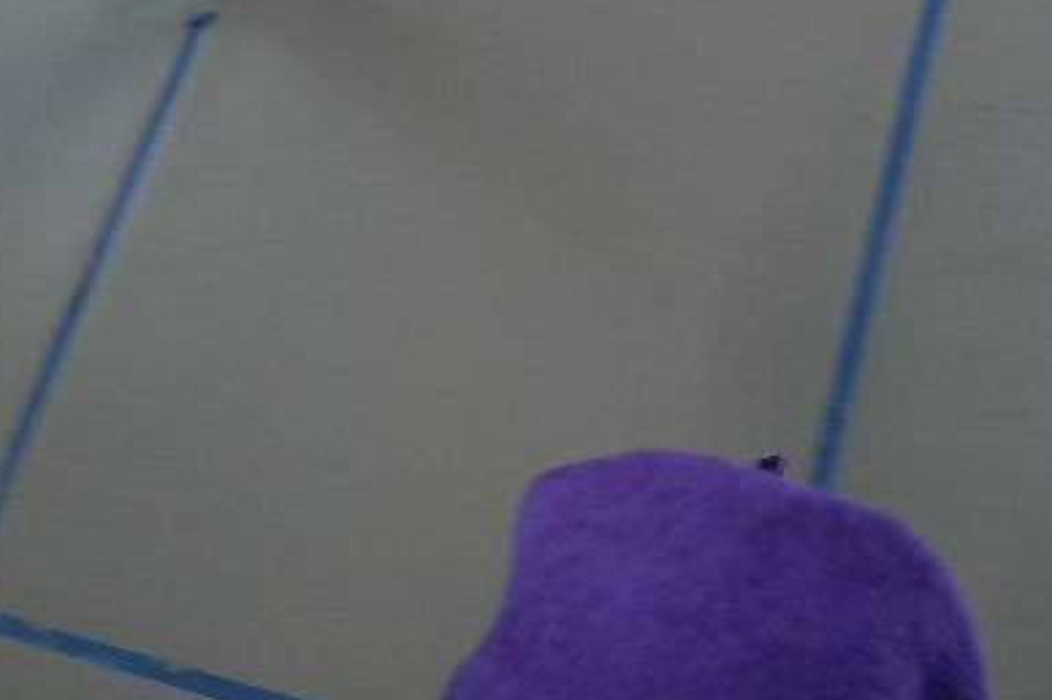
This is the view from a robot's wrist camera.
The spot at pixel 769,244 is 0.0 centimetres above the table.
